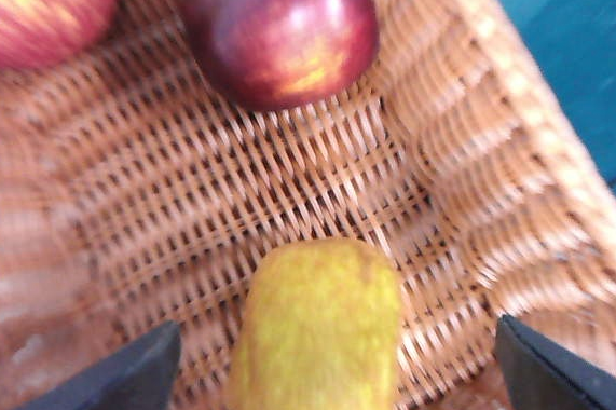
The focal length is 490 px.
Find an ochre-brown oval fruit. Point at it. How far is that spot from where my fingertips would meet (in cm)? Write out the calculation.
Where the fingertips would meet: pixel (344, 332), depth ~ 12.3 cm
Ochre-brown oval fruit: pixel (316, 349), depth ~ 13.9 cm
Ahead = object depth - fingertip depth = 13.9 - 12.3 = 1.6 cm
Right of the fingertips ~ -0.8 cm
Down from the fingertips ~ 0.9 cm
Straight-line distance = sqrt(ahead**2 + right**2 + down**2) = sqrt(1.6**2 + (-0.8)**2 + 0.9**2) = 2.0 cm
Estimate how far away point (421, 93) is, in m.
0.182
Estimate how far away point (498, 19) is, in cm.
15.8
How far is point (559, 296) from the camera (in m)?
0.164
